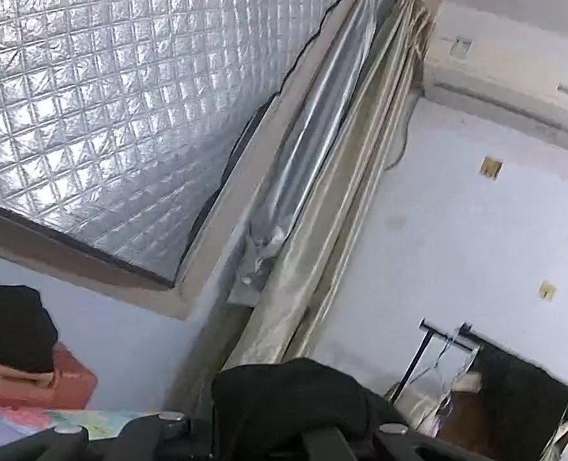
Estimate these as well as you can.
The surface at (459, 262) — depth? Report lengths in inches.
66.5
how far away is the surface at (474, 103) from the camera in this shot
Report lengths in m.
1.783
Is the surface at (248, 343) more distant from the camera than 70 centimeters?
yes
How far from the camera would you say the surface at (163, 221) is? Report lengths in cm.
123.6
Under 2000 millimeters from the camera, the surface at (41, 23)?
yes
